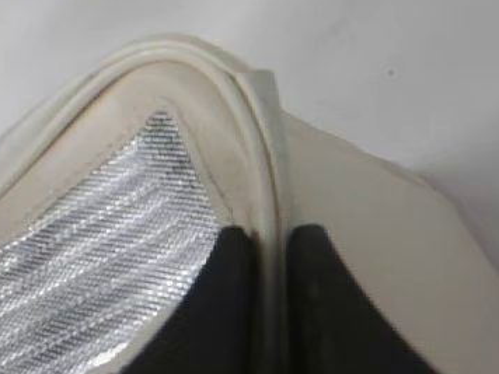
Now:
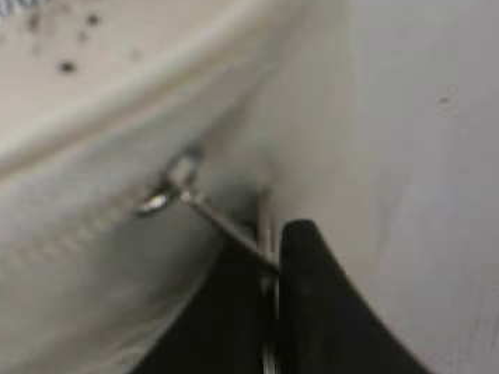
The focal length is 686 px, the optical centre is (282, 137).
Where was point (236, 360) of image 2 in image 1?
on the gripper
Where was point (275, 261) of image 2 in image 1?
on the gripper
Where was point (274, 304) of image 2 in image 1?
on the gripper
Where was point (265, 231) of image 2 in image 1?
on the gripper
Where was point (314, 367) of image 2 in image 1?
on the gripper
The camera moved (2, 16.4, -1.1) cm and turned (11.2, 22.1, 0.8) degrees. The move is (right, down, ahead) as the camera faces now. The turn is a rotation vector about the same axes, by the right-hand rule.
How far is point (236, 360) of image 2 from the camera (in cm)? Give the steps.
In image 1: it moves with the camera, so can't triangulate
Estimated depth ~ 7.8 cm
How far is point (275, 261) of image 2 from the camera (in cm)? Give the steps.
In image 1: it moves with the camera, so can't triangulate
Estimated depth ~ 11.0 cm
